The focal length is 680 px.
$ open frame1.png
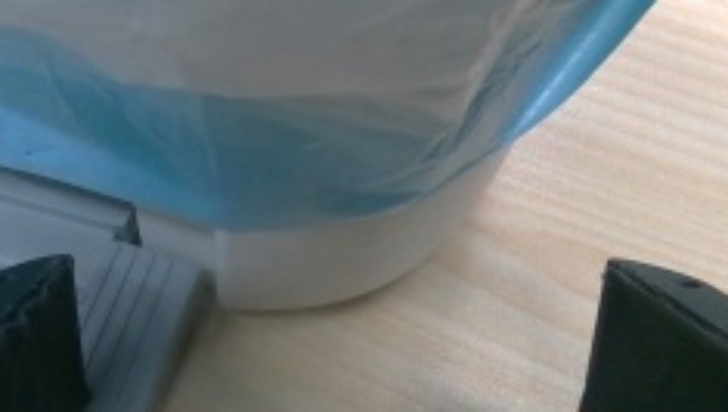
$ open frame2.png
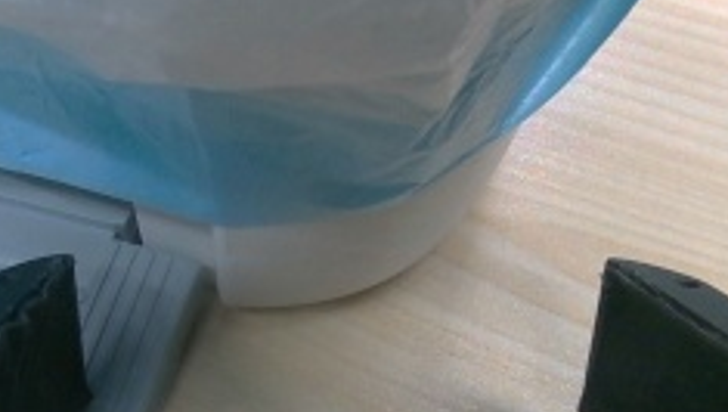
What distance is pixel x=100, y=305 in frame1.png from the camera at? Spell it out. nine centimetres
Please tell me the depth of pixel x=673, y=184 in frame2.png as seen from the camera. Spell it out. sixteen centimetres
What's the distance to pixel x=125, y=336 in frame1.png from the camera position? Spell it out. nine centimetres
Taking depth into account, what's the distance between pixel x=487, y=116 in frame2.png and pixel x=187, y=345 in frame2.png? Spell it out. seven centimetres
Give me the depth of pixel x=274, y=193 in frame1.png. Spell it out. nine centimetres
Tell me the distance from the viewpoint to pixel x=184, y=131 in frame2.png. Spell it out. eight centimetres
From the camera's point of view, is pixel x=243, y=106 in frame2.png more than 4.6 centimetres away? yep
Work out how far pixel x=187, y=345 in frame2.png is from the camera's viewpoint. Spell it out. twelve centimetres
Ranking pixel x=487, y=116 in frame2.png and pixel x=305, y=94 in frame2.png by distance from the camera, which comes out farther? pixel x=487, y=116 in frame2.png
